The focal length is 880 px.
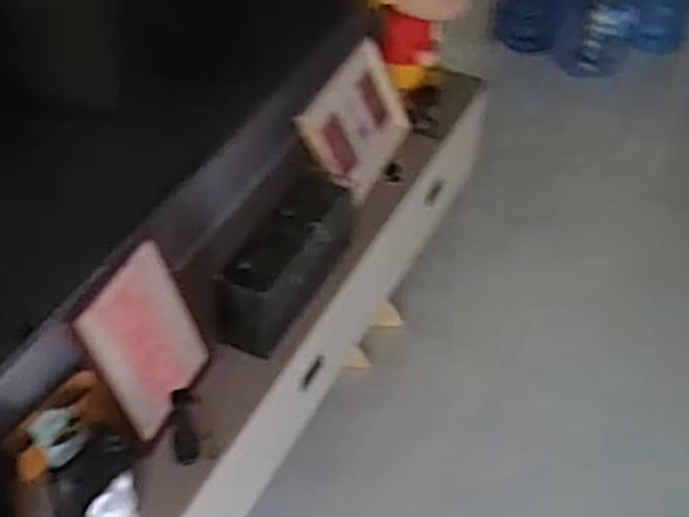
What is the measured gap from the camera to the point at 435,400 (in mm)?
1874

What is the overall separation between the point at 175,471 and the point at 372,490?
56.0cm

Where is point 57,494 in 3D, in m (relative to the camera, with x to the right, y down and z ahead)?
(-0.381, 0.313, 1.124)

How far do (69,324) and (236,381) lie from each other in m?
0.322

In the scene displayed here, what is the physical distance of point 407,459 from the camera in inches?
70.29

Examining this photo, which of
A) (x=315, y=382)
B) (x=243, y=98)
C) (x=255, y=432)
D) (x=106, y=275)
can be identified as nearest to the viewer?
(x=106, y=275)

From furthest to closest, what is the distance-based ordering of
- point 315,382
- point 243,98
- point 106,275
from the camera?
point 243,98, point 315,382, point 106,275

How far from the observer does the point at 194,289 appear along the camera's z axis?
4.673 ft

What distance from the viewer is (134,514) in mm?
1194

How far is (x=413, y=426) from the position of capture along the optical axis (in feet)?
6.003

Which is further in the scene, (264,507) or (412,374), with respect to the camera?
(412,374)

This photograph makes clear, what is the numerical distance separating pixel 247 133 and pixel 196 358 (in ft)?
1.792

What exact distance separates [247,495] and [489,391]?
635mm

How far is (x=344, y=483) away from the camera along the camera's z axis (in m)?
1.731

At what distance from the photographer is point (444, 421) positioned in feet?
6.026

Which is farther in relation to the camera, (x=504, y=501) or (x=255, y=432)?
(x=504, y=501)

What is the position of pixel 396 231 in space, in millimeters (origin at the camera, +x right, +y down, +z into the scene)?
(105, -55, 1808)

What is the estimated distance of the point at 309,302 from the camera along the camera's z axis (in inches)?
60.52

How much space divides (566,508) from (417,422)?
0.334 m

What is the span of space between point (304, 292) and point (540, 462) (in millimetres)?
632

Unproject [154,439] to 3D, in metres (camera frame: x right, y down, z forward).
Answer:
(-0.282, 0.268, 1.270)

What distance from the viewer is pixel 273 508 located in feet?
5.515

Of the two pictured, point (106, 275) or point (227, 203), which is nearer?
point (106, 275)
